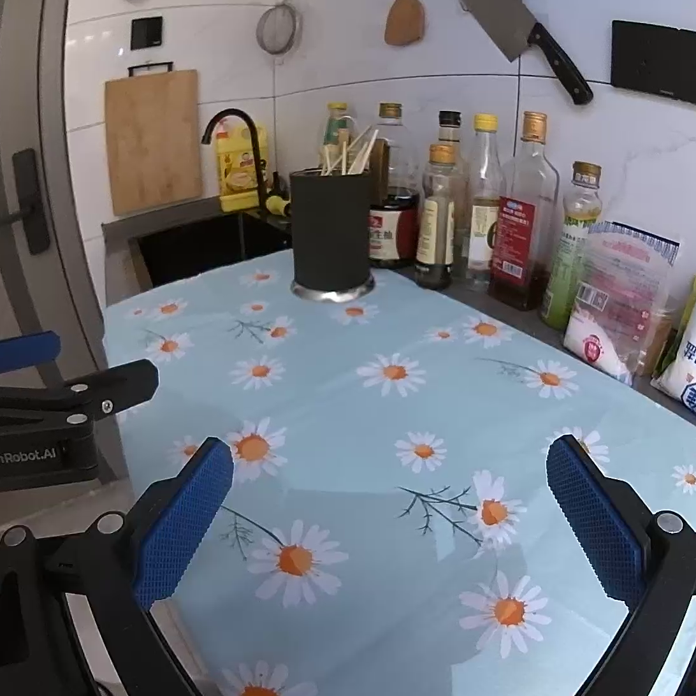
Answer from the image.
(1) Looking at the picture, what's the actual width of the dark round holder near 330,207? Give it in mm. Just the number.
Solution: 99
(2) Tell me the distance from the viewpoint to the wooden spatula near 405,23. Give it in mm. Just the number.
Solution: 519
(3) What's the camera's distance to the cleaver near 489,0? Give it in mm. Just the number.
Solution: 389
